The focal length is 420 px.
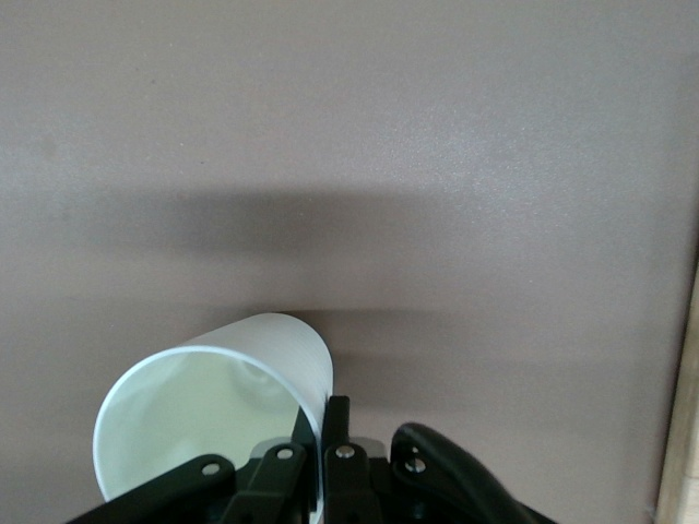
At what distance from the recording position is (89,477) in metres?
0.225

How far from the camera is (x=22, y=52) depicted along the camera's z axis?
0.638 ft

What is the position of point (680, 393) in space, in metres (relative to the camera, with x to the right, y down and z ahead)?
(0.150, 0.059, 0.191)

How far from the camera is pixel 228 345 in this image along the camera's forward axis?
14.9cm

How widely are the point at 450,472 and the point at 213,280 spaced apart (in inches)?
5.59

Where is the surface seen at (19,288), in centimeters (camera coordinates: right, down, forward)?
(-16.9, 1.3, 21.2)

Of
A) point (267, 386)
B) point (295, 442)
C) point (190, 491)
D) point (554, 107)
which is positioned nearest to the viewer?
point (190, 491)

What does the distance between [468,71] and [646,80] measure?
0.243 ft

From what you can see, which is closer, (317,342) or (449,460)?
(449,460)

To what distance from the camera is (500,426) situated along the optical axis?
0.669 feet

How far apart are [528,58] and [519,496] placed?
0.206 metres

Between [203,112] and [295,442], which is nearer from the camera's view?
[295,442]

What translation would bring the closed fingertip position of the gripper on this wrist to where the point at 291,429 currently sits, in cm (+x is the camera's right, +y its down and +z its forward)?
(-1.9, 2.3, 4.6)

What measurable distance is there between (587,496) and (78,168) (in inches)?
11.57

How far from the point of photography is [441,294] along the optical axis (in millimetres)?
197

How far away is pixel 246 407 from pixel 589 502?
175 millimetres

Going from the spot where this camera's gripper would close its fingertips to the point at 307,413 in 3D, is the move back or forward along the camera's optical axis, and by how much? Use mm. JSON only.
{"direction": "back", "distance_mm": 25}

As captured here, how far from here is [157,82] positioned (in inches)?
7.56

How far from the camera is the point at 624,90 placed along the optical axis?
0.583ft

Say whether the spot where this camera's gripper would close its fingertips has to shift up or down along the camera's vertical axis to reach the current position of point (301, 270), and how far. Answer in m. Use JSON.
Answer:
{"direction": "up", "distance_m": 0.057}

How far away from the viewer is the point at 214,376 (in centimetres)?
20.2

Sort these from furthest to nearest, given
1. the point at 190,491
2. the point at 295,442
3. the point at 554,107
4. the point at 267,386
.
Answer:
the point at 267,386
the point at 554,107
the point at 295,442
the point at 190,491

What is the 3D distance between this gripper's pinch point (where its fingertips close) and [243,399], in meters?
0.062

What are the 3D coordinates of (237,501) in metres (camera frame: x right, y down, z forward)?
(-0.025, 0.051, 0.090)

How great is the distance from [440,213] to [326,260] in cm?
5.7

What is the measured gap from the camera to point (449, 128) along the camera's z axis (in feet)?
0.609
